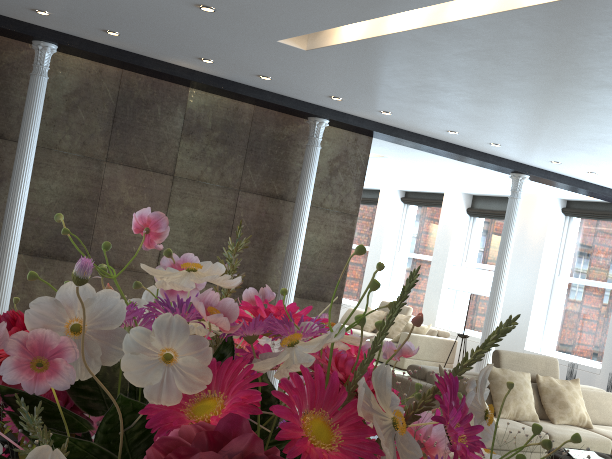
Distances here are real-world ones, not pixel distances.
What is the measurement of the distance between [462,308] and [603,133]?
7500mm

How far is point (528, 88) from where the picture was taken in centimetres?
681

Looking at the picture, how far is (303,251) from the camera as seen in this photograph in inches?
381

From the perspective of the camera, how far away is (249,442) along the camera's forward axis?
18.2 inches

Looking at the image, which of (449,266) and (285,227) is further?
(449,266)

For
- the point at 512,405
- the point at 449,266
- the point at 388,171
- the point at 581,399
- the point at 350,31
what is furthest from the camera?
the point at 449,266

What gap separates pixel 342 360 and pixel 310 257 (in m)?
9.16

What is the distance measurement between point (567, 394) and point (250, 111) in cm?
414

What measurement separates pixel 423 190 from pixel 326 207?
6649mm

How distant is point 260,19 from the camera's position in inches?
241

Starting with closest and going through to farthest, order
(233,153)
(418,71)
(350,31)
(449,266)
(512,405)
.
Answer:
(350,31) → (418,71) → (512,405) → (233,153) → (449,266)

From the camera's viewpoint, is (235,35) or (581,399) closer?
(235,35)

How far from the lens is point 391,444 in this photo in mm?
501

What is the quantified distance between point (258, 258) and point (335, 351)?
8.82 metres

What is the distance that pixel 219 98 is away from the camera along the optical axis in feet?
29.6

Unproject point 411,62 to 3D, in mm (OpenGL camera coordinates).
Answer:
(767, 1220, -6618)

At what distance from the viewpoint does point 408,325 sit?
44.6ft

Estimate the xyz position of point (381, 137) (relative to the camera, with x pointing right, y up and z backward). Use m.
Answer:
(0.82, 1.01, -9.89)

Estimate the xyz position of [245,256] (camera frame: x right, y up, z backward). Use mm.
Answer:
(-638, -285, -9310)

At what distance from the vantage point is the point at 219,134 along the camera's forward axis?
9047mm

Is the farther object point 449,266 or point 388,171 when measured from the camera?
point 449,266

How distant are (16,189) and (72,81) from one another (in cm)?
120

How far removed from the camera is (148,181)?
8670 mm
